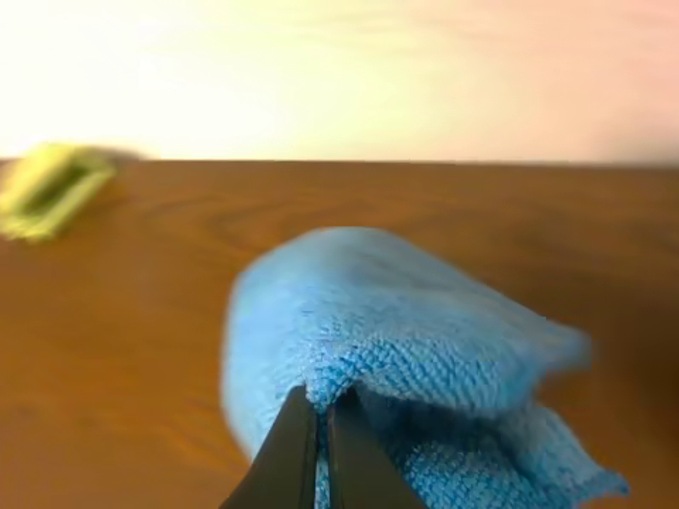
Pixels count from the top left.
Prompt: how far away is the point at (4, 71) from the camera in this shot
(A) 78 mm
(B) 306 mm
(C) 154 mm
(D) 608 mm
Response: D

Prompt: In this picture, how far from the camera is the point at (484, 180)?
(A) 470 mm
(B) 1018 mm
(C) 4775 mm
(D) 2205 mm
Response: A

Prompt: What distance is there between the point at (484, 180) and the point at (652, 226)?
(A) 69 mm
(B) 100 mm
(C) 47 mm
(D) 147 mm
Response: D

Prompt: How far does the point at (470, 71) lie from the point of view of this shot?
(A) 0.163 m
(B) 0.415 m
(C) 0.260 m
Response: B

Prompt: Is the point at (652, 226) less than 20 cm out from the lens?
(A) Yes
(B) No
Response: B

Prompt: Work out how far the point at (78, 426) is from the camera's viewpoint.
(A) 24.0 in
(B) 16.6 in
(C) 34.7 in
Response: B

